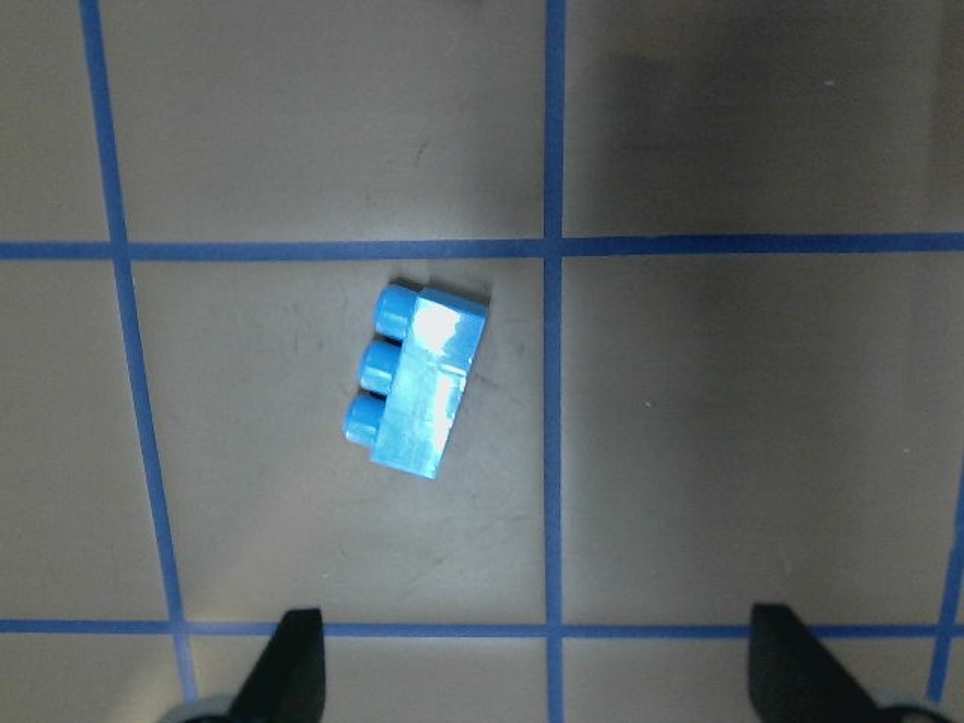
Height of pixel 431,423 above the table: 2.9 cm
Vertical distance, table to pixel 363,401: 2.0 cm
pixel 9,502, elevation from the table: 0.0 cm
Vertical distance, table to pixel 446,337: 2.9 cm
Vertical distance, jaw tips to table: 24.3 cm
